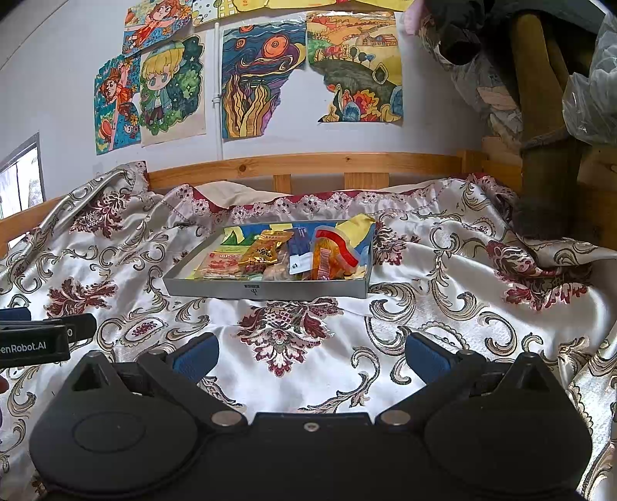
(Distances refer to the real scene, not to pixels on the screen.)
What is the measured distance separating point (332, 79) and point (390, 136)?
233mm

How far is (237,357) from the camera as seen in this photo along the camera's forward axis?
0.977 feet

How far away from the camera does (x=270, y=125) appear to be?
75.5cm

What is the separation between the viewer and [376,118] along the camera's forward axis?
2.350 ft

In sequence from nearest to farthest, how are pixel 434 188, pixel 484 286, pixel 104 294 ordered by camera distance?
pixel 484 286 → pixel 104 294 → pixel 434 188

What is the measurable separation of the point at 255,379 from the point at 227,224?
0.503 m

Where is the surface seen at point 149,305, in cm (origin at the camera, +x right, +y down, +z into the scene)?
(-27.6, 6.6, 43.1)

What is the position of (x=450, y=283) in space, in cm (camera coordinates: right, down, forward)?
(19.4, 2.4, 37.1)

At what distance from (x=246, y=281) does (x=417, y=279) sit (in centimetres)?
24.9

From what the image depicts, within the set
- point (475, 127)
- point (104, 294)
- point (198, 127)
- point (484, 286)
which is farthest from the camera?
point (198, 127)

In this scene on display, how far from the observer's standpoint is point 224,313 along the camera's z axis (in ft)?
1.363

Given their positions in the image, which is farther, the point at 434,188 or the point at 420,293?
the point at 434,188

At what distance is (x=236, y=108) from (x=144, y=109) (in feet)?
1.149

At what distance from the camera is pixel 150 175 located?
2.534 feet

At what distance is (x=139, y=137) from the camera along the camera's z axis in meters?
0.787

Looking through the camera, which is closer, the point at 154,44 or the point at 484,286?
the point at 484,286

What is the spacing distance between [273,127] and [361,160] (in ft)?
0.898

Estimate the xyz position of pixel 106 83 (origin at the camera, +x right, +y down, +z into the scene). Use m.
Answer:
(-0.774, -0.686, 0.709)

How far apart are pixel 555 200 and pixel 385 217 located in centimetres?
37.9

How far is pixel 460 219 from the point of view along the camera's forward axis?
50.4cm

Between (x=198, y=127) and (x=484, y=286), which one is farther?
(x=198, y=127)

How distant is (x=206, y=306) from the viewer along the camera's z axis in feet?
1.430

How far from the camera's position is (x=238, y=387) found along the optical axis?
0.264 m
